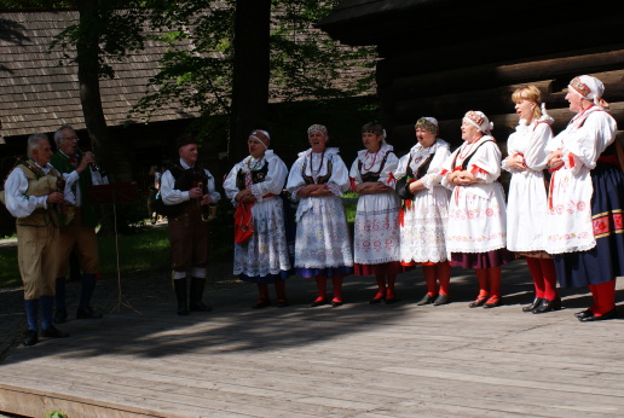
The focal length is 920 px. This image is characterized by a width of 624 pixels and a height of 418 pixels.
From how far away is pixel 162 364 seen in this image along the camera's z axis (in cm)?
636

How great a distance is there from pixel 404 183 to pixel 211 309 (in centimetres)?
237

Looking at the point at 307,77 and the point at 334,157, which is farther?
the point at 307,77

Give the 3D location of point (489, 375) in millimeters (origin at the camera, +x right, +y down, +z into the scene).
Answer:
(994, 933, 5123)

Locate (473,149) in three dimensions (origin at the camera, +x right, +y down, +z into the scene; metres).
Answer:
(1.33, -0.49, 7.54)

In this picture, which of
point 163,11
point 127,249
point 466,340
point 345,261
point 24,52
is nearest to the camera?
point 466,340

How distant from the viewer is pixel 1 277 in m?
14.8

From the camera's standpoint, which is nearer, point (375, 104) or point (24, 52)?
point (375, 104)

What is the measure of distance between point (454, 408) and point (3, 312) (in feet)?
25.6

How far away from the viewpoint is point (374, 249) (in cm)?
823

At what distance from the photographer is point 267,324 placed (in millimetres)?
7719

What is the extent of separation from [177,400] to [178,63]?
35.9 ft

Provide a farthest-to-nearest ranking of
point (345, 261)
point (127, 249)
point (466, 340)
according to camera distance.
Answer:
point (127, 249), point (345, 261), point (466, 340)

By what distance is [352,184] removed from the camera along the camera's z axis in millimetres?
8458

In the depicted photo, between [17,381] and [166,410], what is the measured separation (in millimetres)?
1733

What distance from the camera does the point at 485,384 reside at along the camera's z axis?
4913 millimetres

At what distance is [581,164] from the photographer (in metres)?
6.41

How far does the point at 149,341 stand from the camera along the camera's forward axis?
7.37 m

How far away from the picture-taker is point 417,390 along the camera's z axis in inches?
194

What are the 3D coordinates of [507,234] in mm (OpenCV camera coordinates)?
(1537, 205, 7190)

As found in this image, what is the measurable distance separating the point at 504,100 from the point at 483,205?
3.39 m

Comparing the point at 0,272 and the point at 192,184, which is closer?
the point at 192,184

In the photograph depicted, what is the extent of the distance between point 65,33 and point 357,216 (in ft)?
22.7
